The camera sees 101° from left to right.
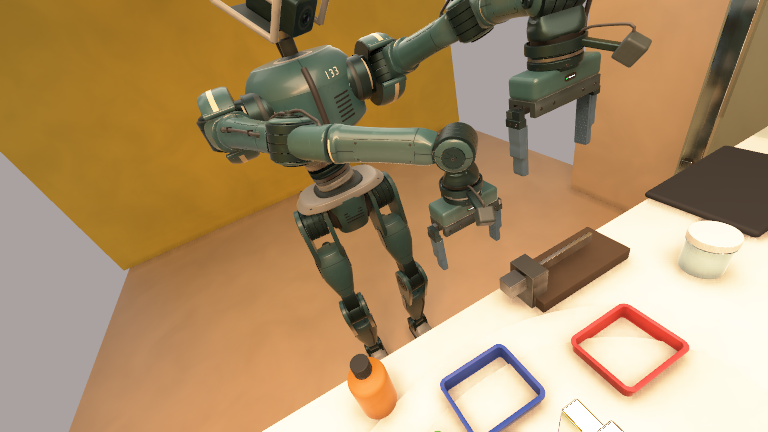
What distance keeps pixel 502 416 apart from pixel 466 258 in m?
1.51

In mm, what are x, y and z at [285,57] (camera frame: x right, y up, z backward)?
(-242, 389, -782)

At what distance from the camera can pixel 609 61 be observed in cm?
166.8

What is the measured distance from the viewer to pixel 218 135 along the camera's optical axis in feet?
2.29

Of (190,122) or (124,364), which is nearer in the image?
(124,364)

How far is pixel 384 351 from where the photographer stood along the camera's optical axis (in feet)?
5.05

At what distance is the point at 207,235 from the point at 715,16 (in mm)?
3603

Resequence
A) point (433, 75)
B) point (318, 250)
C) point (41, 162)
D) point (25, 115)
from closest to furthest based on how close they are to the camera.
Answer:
point (318, 250) < point (25, 115) < point (41, 162) < point (433, 75)

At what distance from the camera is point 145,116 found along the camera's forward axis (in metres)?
2.46

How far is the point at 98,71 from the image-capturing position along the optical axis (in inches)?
87.96

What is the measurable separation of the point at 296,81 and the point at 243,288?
1935 millimetres

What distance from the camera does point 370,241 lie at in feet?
7.72

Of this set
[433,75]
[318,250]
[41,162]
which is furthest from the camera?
[433,75]

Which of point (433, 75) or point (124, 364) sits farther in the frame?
point (433, 75)

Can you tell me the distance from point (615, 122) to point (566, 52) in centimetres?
180.9

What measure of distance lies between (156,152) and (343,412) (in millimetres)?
2822

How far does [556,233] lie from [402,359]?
66.45 inches

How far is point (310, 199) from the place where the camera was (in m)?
1.03

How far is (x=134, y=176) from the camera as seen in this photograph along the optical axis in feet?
8.54

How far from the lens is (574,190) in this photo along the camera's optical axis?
2.24 m

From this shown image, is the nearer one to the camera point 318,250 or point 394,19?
point 318,250

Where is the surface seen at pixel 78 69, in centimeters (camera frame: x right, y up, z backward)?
(-209.7, 100.5, -218.8)

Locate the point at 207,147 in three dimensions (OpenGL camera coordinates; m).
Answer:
(-1.512, 0.587, -2.732)
